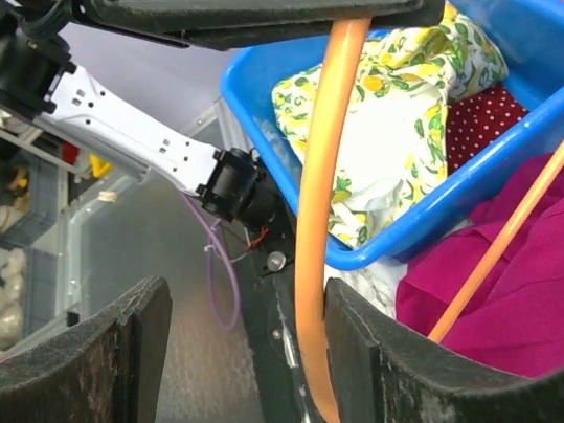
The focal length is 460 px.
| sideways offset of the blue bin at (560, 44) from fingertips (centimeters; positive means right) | +28 |
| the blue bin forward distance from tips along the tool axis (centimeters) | 31 |
